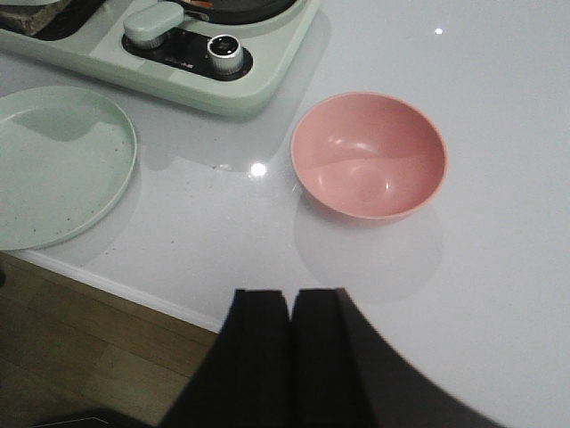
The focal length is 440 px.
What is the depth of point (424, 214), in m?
0.417
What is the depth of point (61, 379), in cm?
107.3
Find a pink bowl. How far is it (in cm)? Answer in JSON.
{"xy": [369, 156], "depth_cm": 42.1}
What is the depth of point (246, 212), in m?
0.415
